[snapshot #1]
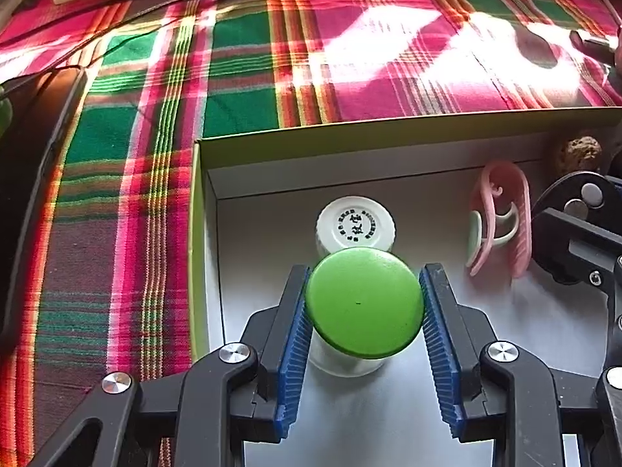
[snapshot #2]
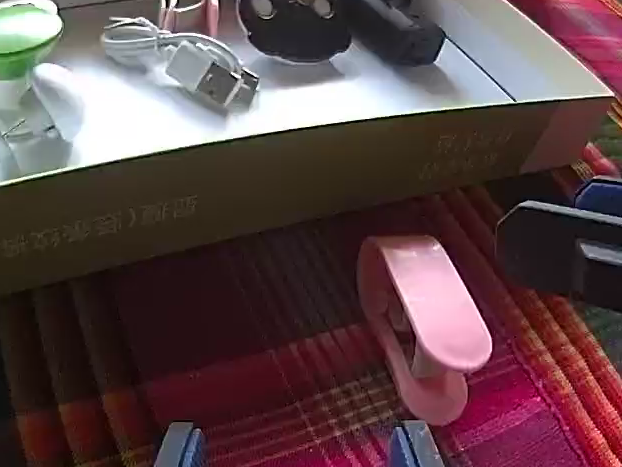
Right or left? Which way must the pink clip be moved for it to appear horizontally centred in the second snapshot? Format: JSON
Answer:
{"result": "left"}
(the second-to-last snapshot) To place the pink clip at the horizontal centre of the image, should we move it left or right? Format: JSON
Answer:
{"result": "left"}
